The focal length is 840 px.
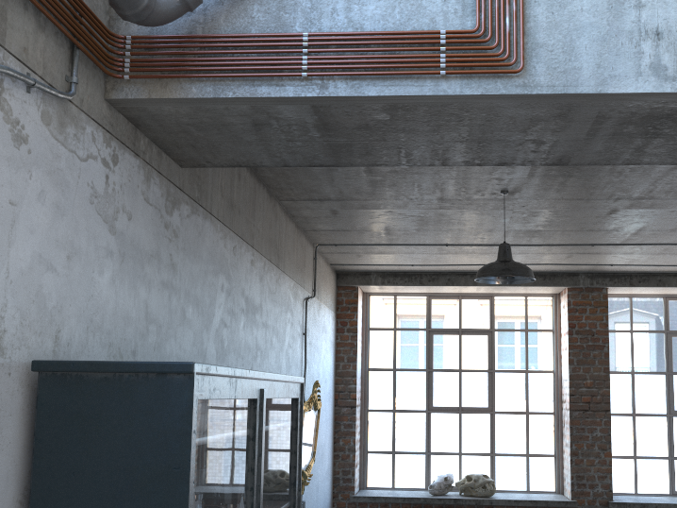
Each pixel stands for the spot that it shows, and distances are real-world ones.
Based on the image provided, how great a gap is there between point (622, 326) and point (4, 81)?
10.7 m

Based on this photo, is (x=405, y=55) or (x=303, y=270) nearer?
(x=405, y=55)

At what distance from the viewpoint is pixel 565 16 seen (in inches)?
136

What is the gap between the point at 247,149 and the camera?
14.2 ft

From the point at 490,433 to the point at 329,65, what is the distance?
9.43m

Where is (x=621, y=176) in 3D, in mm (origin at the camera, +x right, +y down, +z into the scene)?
(2194, -603, 6401)

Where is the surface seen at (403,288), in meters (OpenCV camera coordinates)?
(0.93, 0.49, 11.91)

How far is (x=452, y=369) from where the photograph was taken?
40.0ft

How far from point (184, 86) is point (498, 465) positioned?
9615mm

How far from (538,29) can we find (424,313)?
9158mm

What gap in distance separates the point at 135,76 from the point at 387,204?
4.18 m

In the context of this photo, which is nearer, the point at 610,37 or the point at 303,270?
the point at 610,37

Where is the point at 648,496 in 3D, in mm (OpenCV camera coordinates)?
(4373, 3415, 11548)

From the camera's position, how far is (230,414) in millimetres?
3479

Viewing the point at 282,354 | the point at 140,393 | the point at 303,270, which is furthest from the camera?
the point at 303,270

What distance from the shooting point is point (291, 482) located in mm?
4929

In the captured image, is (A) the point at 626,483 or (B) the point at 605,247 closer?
(B) the point at 605,247

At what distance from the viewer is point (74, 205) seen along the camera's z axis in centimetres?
333

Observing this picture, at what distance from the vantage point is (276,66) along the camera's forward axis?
139 inches

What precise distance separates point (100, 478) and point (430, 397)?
9708 millimetres

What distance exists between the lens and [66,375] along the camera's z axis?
289 centimetres

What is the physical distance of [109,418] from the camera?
2851 millimetres

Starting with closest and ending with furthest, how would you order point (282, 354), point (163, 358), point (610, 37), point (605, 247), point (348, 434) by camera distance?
point (610, 37)
point (163, 358)
point (282, 354)
point (605, 247)
point (348, 434)
